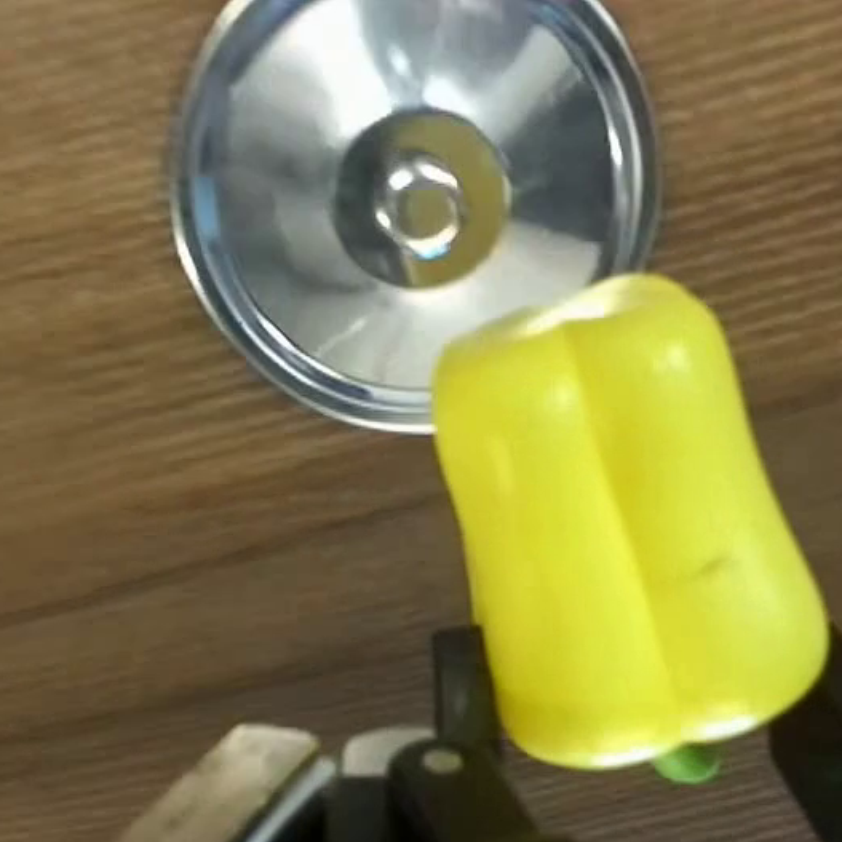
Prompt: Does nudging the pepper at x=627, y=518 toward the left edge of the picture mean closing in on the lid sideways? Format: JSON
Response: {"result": "yes"}

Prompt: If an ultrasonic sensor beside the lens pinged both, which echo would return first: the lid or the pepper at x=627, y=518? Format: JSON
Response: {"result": "the pepper"}

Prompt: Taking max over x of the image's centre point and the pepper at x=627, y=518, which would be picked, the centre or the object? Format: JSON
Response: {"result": "the object"}

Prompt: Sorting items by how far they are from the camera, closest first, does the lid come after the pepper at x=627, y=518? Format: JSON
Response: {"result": "yes"}

